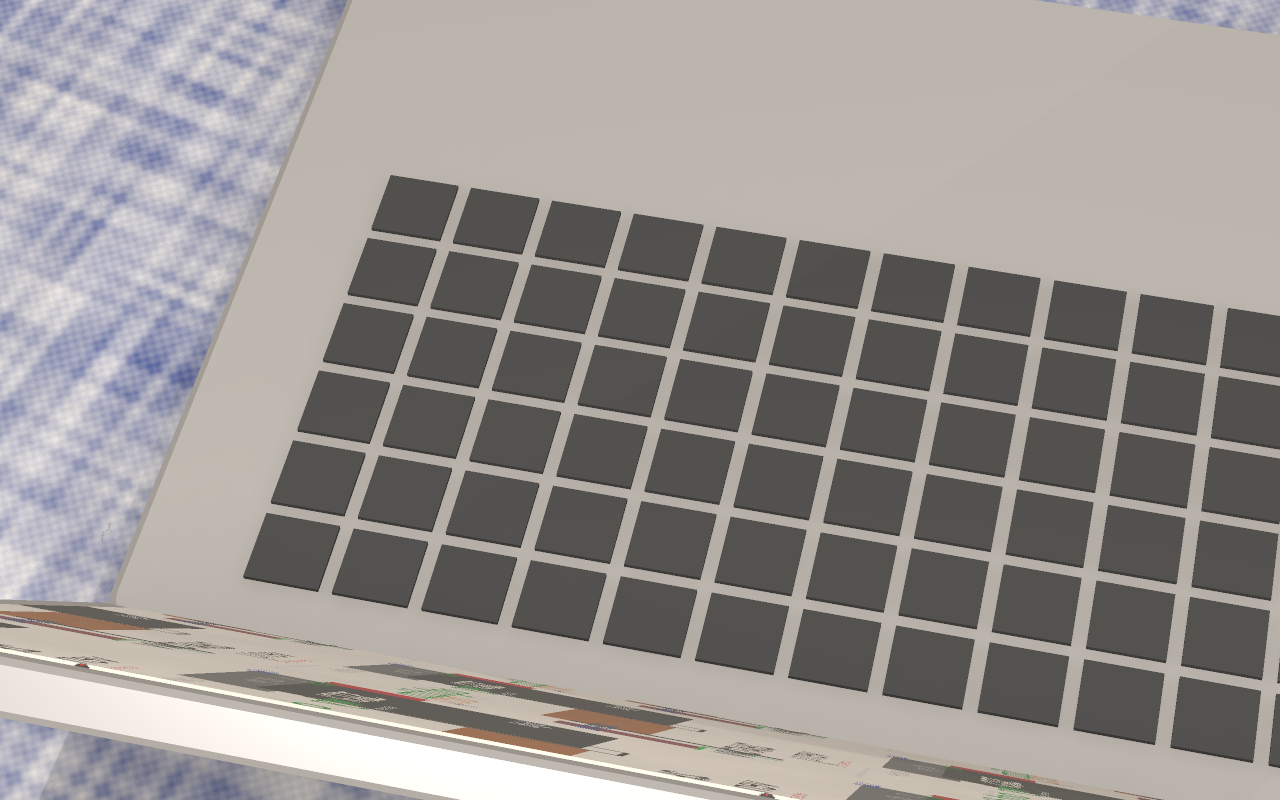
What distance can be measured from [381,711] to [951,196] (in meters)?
0.28

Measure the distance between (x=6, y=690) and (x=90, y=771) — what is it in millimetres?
195

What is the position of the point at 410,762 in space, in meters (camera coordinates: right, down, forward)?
(-0.030, 0.047, 0.361)

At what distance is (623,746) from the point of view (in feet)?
1.33

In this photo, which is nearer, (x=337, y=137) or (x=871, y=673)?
(x=871, y=673)

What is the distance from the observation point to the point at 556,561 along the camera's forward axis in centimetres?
57.3

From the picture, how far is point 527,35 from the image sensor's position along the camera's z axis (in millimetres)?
661

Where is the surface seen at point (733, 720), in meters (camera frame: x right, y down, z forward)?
(0.018, 0.062, 0.537)

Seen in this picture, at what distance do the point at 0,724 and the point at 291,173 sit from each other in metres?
0.15

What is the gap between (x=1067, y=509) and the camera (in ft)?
1.89

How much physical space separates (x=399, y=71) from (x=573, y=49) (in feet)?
0.14

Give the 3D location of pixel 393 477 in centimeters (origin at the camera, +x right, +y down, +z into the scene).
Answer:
(-5.2, 1.6, 58.5)

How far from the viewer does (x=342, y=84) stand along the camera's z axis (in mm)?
653

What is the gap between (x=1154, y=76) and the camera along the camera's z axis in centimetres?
64.8

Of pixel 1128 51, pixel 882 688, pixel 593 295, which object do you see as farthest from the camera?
pixel 1128 51

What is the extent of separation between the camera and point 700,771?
15.04 inches

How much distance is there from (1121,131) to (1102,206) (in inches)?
0.92

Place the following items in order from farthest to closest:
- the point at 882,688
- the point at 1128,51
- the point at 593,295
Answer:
1. the point at 1128,51
2. the point at 593,295
3. the point at 882,688

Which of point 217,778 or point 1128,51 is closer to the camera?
point 217,778

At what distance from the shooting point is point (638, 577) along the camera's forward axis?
0.57 m

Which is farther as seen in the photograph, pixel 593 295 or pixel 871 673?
pixel 593 295

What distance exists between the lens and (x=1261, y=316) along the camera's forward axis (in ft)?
1.98

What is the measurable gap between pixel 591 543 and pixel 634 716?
0.09 m
